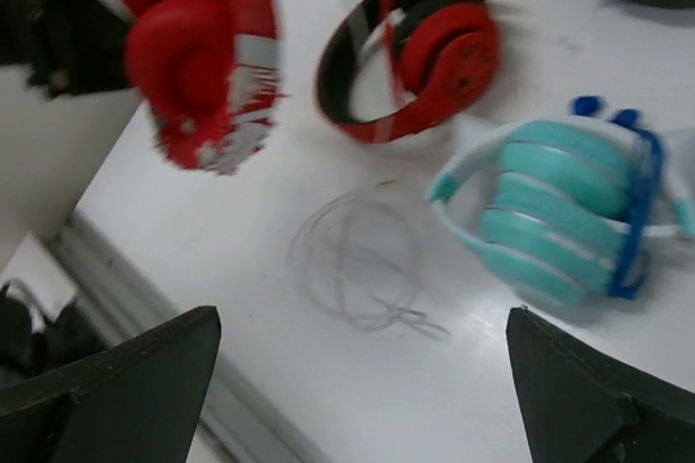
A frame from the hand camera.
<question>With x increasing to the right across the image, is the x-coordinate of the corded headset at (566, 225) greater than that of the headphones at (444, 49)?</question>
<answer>yes</answer>
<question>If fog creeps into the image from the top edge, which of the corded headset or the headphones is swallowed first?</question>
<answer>the headphones</answer>
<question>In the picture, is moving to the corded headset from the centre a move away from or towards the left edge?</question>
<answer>away from</answer>
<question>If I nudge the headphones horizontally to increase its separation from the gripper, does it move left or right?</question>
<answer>right</answer>
